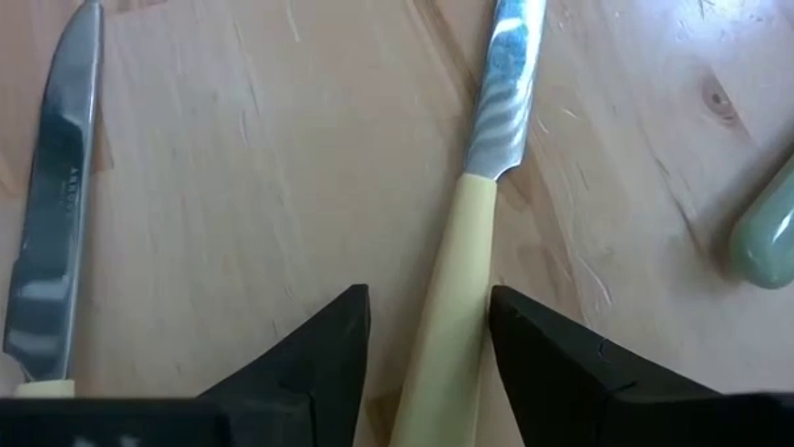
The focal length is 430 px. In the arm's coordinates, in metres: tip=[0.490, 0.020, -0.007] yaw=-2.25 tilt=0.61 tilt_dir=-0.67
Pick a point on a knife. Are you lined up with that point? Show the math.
Knife: pixel (46, 269)
Going straight down, the gripper lands at: (436, 308)
Offset right in the image: about -0.087 m
Offset up in the image: about 0.006 m
Image right, in the arm's axes = (cos(yaw), sin(yaw)) = (cos(-2.25), sin(-2.25)) = (-0.628, -0.778)
Image up, in the arm's axes = (-sin(yaw), cos(yaw)) = (0.778, -0.628)
Move = offset right * image right + offset up * image up = -0.087 * (-0.628, -0.778) + 0.006 * (0.778, -0.628) = (0.059, 0.064) m
Target = tip + move = (0.490, 0.020) + (0.059, 0.064) = (0.549, 0.084) m
Length of the move = sqrt(0.059^2 + 0.064^2) = 0.087 m
Lined up (within 0.02 m)? 0.087 >= 0.02, so no
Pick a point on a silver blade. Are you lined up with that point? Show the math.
Silver blade: pixel (504, 101)
Going straight down, the gripper lands at: (436, 308)
Offset right in the image: about 0.017 m
Offset up in the image: about 0.049 m
Image right, in the arm's axes = (cos(yaw), sin(yaw)) = (cos(-2.25), sin(-2.25)) = (-0.628, -0.778)
Image up, in the arm's axes = (-sin(yaw), cos(yaw)) = (0.778, -0.628)
Move = offset right * image right + offset up * image up = 0.017 * (-0.628, -0.778) + 0.049 * (0.778, -0.628) = (0.027, -0.044) m
Target = tip + move = (0.490, 0.020) + (0.027, -0.044) = (0.517, -0.024) m
Length of the move = sqrt(0.027^2 + (-0.044)^2) = 0.052 m
Lined up (within 0.02 m)? 0.052 >= 0.02, so no
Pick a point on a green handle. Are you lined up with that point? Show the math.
Green handle: pixel (777, 233)
Going straight down, the gripper lands at: (436, 308)
Offset right in the image: about 0.080 m
Offset up in the image: about 0.016 m
Image right, in the arm's axes = (cos(yaw), sin(yaw)) = (cos(-2.25), sin(-2.25)) = (-0.628, -0.778)
Image up, in the arm's axes = (-sin(yaw), cos(yaw)) = (0.778, -0.628)
Move = offset right * image right + offset up * image up = 0.080 * (-0.628, -0.778) + 0.016 * (0.778, -0.628) = (-0.038, -0.072) m
Target = tip + move = (0.490, 0.020) + (-0.038, -0.072) = (0.452, -0.052) m
Length of the move = sqrt((-0.038)^2 + (-0.072)^2) = 0.081 m
Lined up (within 0.02 m)? 0.081 >= 0.02, so no
